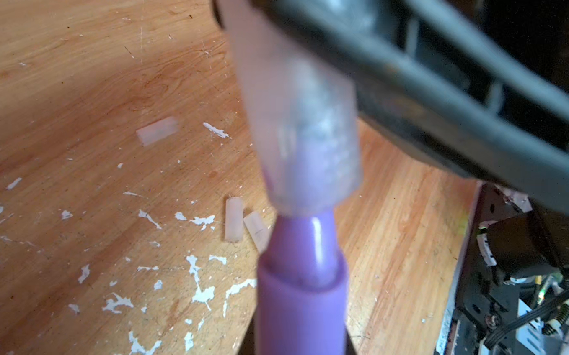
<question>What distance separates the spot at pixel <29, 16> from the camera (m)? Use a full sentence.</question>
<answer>The spot at pixel <29, 16> appears at a camera distance of 0.271 metres.</answer>
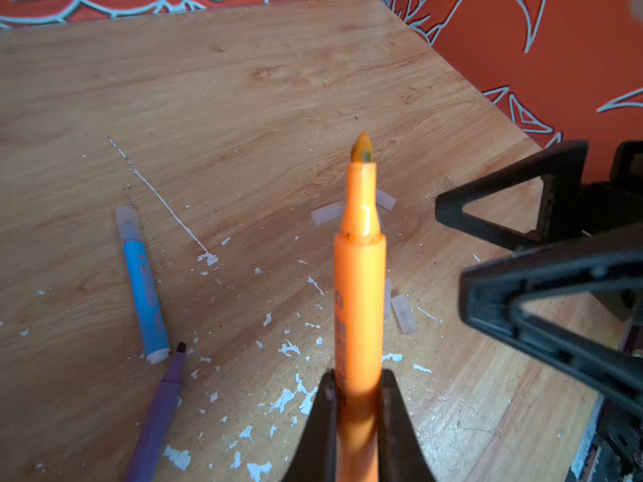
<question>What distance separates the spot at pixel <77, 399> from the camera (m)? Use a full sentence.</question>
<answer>The spot at pixel <77, 399> appears at a camera distance of 0.214 metres.</answer>
